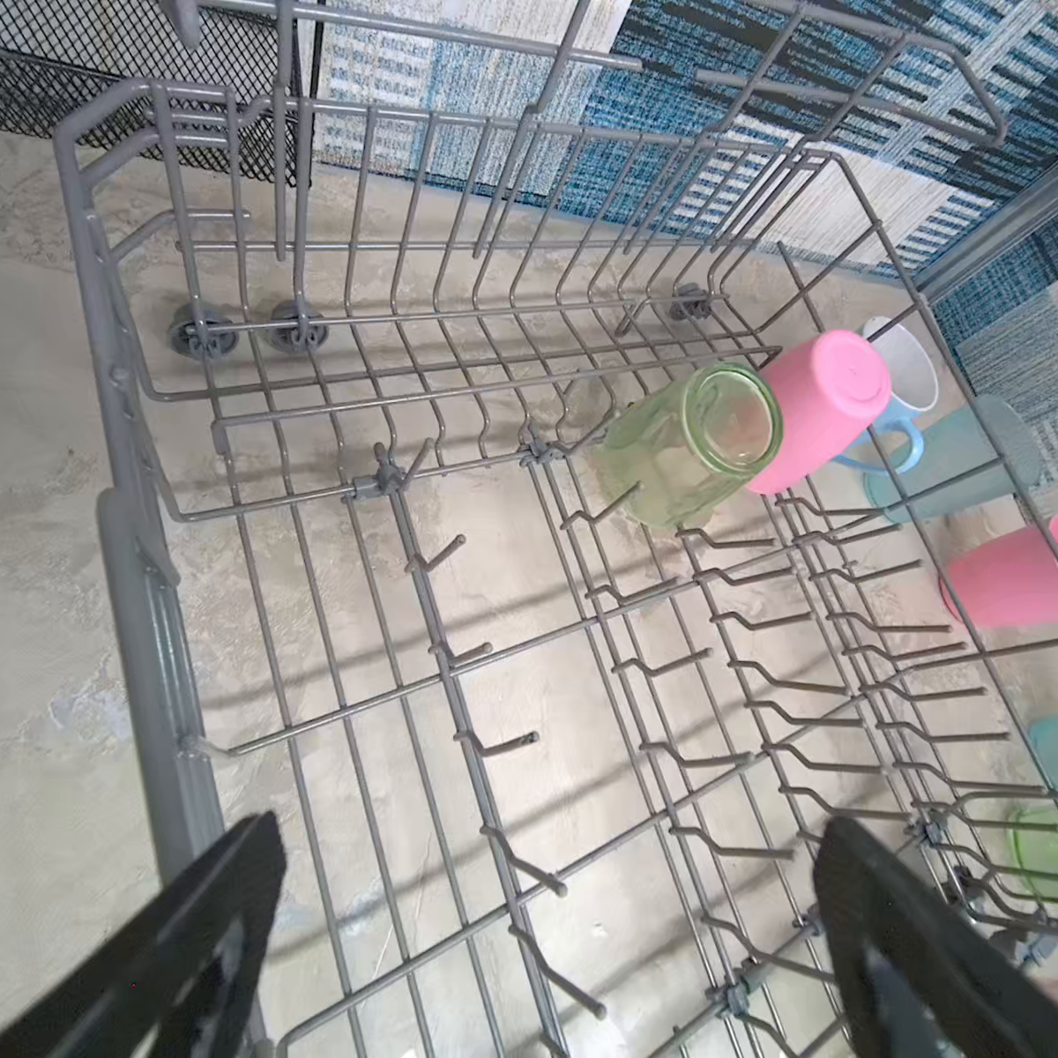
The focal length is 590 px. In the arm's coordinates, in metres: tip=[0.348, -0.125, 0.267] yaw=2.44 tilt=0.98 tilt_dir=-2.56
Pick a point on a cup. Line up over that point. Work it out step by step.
Cup: pixel (830, 380)
Going straight down, the gripper lands at: (349, 835)
Gap right in the image ≈ 0.233 m
Gap up in the image ≈ 0.227 m
Image right, in the arm's axes = (cos(yaw), sin(yaw)) = (cos(2.44), sin(2.44)) = (-0.764, 0.645)
Image up, in the arm's axes = (-sin(yaw), cos(yaw)) = (-0.645, -0.764)
Move = gap right * image right + gap up * image up = 0.233 * (-0.764, 0.645) + 0.227 * (-0.645, -0.764) = (-0.324, -0.023) m
New position = tip + move = (0.348, -0.125) + (-0.324, -0.023) = (0.024, -0.148) m
Distance to move = sqrt((-0.324)^2 + (-0.023)^2) = 0.325 m
Lined up already (within 0.02 m)? 0.325 >= 0.02, so no
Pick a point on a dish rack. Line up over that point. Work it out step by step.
Dish rack: pixel (841, 729)
Going straight down, the gripper lands at: (349, 835)
Gap right in the image ≈ 0.351 m
Gap up in the image ≈ 0.060 m
Image right, in the arm's axes = (cos(yaw), sin(yaw)) = (cos(2.44), sin(2.44)) = (-0.764, 0.645)
Image up, in the arm's axes = (-sin(yaw), cos(yaw)) = (-0.645, -0.764)
Move = gap right * image right + gap up * image up = 0.351 * (-0.764, 0.645) + 0.060 * (-0.645, -0.764) = (-0.307, 0.181) m
New position = tip + move = (0.348, -0.125) + (-0.307, 0.181) = (0.041, 0.056) m
Distance to move = sqrt((-0.307)^2 + 0.181^2) = 0.356 m
Lined up already (within 0.02 m)? 0.356 >= 0.02, so no
